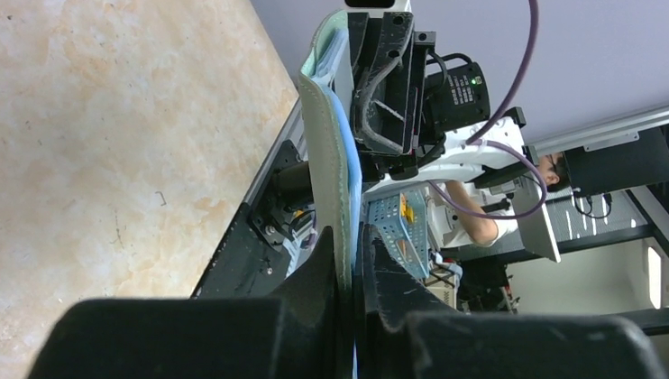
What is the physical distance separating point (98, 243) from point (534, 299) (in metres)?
5.425

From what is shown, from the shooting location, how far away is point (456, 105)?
0.345 meters

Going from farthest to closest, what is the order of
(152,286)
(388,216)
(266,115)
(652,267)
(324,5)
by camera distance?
(652,267) → (388,216) → (324,5) → (266,115) → (152,286)

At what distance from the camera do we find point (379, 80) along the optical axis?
0.765ft

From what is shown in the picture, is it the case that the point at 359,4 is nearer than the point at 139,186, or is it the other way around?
the point at 359,4

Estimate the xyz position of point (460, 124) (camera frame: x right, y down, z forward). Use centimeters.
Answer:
(11.7, -6.1, 35.6)

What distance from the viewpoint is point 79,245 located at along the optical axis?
11.79 inches

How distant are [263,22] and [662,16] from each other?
2.289ft

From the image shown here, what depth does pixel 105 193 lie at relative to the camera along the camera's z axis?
329 millimetres

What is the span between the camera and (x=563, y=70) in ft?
2.307

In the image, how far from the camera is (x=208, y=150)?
18.33 inches

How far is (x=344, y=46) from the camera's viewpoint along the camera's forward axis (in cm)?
15.5

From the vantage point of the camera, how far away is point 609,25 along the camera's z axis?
25.26 inches

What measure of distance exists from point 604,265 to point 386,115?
512.7cm

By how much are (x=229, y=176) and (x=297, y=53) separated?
0.380 meters

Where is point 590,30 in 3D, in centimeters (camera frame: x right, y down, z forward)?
(44.9, -28.0, 65.2)

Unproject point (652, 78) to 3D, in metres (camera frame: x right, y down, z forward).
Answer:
(0.591, -0.205, 0.684)

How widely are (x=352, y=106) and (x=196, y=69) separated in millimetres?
345

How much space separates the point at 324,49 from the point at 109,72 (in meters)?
0.299

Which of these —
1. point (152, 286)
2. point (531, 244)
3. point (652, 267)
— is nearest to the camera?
point (152, 286)

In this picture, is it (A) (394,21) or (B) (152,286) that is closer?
(A) (394,21)

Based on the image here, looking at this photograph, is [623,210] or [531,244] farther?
[623,210]

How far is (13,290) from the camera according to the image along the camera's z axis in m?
0.255
